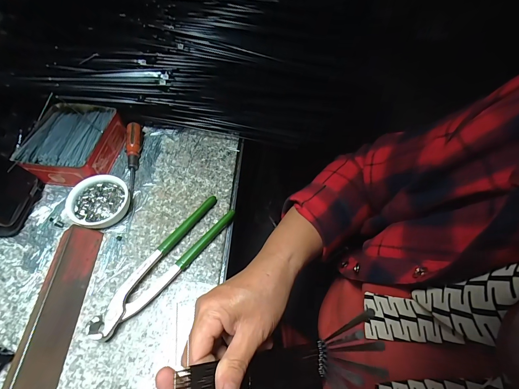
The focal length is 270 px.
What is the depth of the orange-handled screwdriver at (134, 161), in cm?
40.4
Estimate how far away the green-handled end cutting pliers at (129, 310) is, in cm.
32.6
